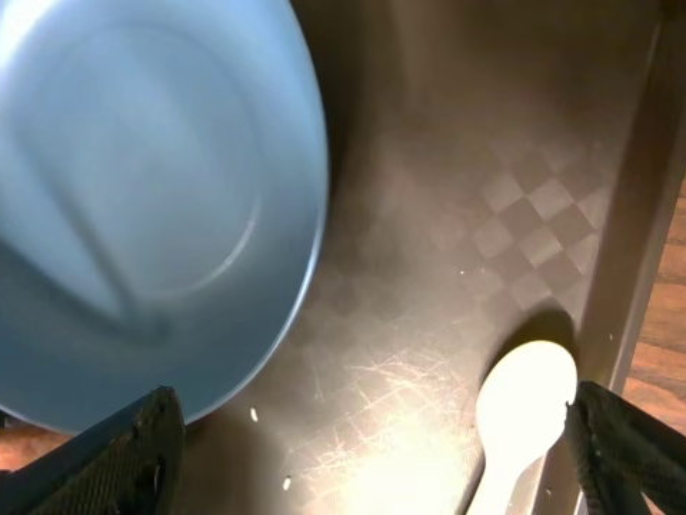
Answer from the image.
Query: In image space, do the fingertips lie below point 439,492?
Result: No
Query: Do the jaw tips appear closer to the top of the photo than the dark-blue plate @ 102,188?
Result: No
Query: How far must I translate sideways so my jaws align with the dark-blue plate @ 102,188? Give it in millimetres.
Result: Left: 120 mm
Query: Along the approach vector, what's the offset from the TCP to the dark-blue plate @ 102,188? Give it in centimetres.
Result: 12.9 cm
